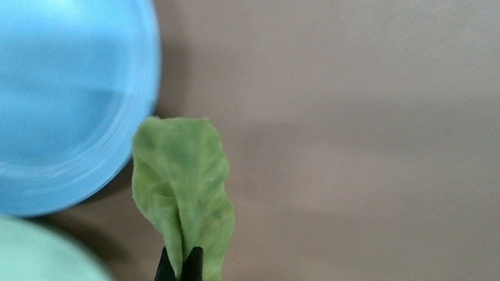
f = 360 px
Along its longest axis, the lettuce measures 6 centimetres.
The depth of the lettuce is 14 centimetres.
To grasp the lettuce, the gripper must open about 4 centimetres.
